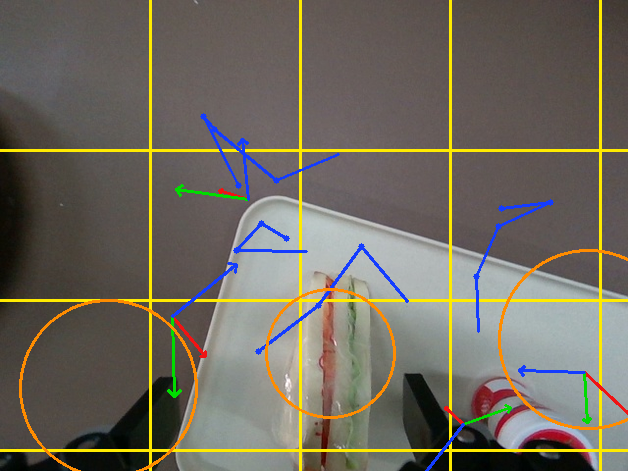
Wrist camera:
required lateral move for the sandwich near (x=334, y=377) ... Right
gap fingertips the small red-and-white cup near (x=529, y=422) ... 167mm
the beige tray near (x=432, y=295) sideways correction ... 107mm to the right
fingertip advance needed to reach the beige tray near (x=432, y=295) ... 145mm
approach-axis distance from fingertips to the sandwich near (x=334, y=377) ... 79mm
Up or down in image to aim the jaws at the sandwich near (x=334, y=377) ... Down
